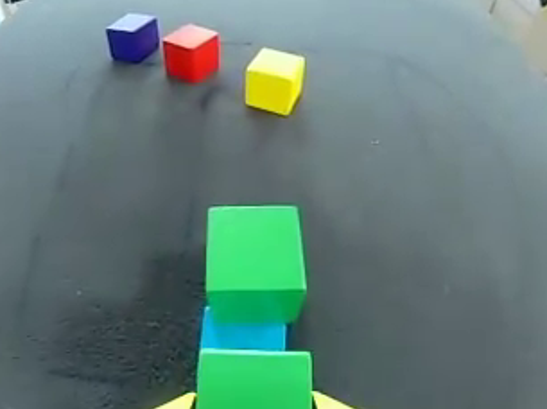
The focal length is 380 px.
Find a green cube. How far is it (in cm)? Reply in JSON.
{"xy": [257, 273], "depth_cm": 11.3}
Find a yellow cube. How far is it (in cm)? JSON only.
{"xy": [273, 72], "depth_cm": 21.2}
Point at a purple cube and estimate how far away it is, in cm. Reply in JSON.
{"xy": [133, 36], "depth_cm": 24.5}
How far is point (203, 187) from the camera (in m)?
0.20
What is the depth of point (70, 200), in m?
0.20
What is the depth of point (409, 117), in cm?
24.6
